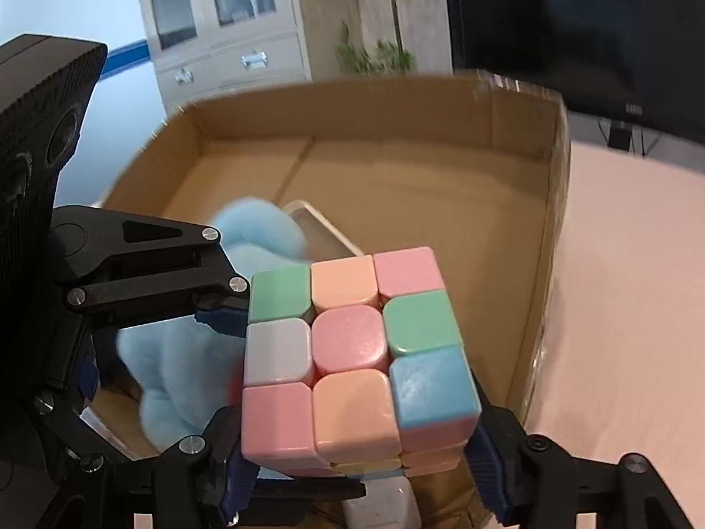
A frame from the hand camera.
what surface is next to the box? It's a plain pale pink surface, like a covered table.
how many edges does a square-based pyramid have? 8 edges
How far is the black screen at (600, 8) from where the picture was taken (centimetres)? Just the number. 59.2
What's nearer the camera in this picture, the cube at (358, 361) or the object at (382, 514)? cube
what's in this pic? A black gripper holds a pastel puzzle cube over an open cardboard box with a light blue plush-looking item inside.
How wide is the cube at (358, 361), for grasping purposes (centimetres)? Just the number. 1.8
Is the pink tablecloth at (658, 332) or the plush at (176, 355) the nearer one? plush
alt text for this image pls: Gripper holding a pastel puzzle cube
